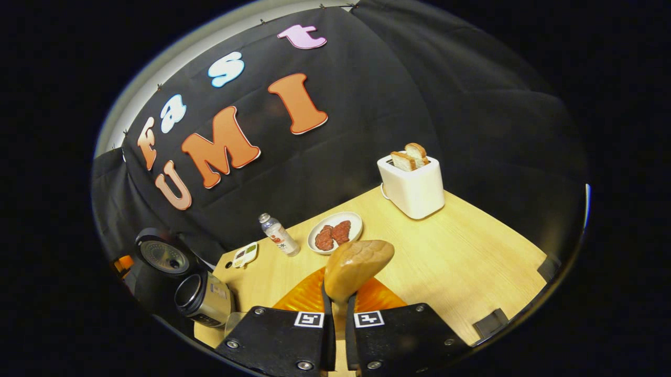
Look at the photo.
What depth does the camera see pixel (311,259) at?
Maybe 48.9 centimetres.
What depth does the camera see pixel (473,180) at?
Maybe 59.3 centimetres.
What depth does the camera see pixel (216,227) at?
Maybe 75.9 centimetres.
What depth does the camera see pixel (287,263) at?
Maybe 51.8 centimetres.
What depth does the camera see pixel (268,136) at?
Maybe 61.5 centimetres.
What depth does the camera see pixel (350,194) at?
Maybe 77.1 centimetres.
